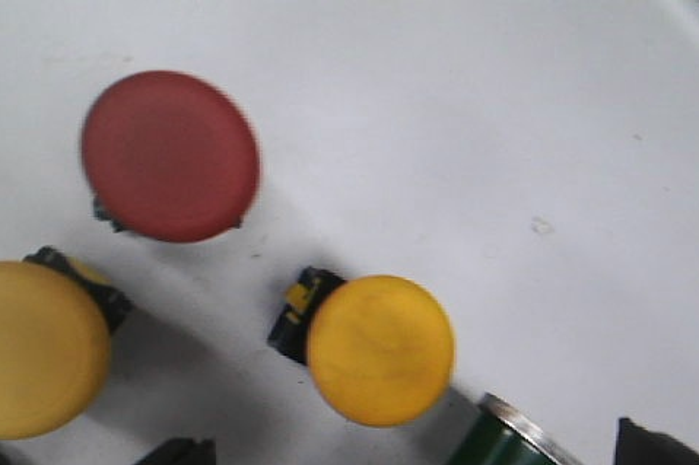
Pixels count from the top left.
To grasp the yellow button located at (380, 338), the gripper must open about 3.8 cm.
